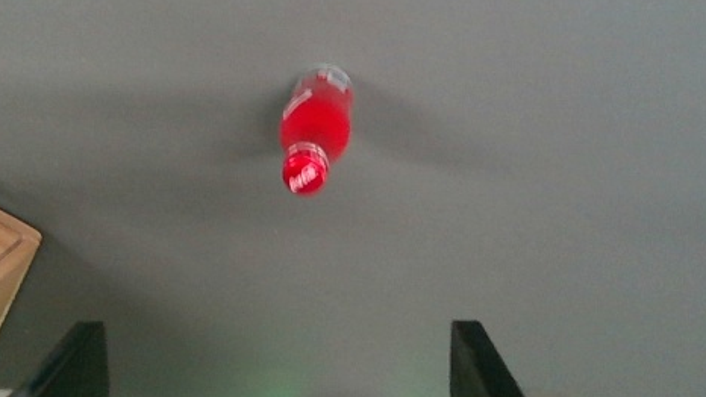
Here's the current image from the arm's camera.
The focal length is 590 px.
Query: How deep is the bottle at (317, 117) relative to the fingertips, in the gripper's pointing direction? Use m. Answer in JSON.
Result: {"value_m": 0.244}
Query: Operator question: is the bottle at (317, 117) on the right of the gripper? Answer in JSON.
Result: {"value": true}
